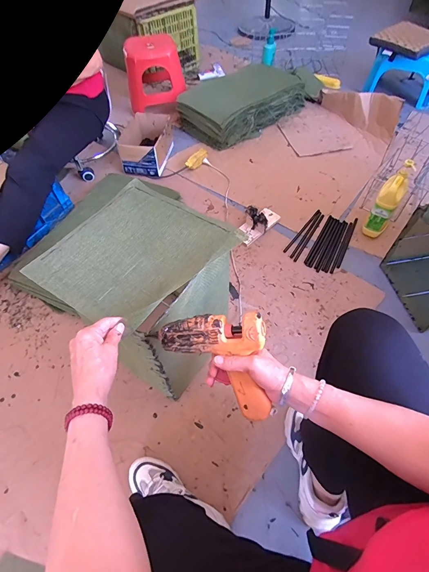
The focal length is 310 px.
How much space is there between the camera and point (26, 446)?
0.785m

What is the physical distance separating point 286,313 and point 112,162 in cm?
105.1

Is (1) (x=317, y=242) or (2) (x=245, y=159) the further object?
(2) (x=245, y=159)

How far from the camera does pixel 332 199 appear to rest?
4.102 feet

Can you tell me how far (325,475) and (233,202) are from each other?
38.44 inches

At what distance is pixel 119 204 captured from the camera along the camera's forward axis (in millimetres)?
664

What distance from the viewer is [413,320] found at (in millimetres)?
941

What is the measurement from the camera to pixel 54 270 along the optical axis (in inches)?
22.51

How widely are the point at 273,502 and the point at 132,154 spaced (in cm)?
128.5

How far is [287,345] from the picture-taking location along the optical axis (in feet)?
2.997

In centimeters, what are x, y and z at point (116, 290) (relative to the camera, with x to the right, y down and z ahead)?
(-17.6, 0.8, 55.6)

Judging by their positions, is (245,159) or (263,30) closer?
(245,159)

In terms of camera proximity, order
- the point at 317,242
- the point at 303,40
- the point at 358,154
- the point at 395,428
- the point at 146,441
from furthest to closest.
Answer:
the point at 303,40 → the point at 358,154 → the point at 317,242 → the point at 146,441 → the point at 395,428

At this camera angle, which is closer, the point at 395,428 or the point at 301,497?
the point at 395,428

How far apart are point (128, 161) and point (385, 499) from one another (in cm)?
136.9

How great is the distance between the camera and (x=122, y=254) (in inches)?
23.47

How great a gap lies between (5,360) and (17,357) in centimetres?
3.3

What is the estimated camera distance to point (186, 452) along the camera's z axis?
76.9cm

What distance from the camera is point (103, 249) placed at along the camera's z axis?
598mm

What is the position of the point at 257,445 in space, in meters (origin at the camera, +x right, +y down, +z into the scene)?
(0.105, 0.393, 0.763)

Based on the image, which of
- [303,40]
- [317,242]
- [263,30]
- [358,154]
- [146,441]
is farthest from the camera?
[263,30]

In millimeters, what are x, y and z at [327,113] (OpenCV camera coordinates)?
(579, -880, 1583)

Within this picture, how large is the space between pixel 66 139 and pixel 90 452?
1.130 metres
